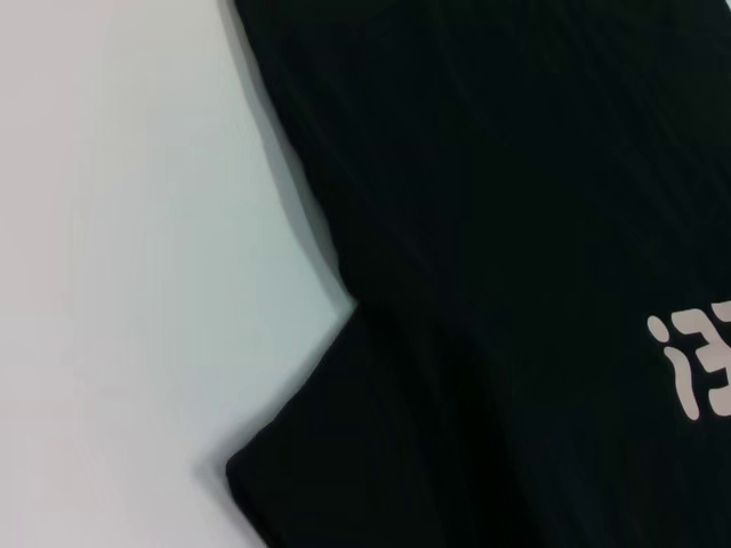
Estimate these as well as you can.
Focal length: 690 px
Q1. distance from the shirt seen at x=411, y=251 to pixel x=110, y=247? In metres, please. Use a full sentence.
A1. Pixel x=110, y=247 lies at a distance from the shirt seen at x=411, y=251 of about 0.111 metres.

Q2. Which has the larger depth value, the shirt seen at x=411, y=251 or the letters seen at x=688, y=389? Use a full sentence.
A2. From the camera's viewpoint, the farther of the shirt seen at x=411, y=251 and the letters seen at x=688, y=389 is the letters.

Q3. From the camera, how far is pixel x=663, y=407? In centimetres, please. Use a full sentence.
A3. Along the camera's viewing axis, pixel x=663, y=407 is 30.7 centimetres out.

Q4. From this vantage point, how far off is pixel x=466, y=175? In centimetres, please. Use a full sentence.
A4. The z-distance from the camera to pixel x=466, y=175 is 30.8 centimetres.

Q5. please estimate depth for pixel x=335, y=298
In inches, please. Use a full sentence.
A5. From the lens, pixel x=335, y=298 is about 9.5 inches away.

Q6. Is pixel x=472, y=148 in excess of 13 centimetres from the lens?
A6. Yep.

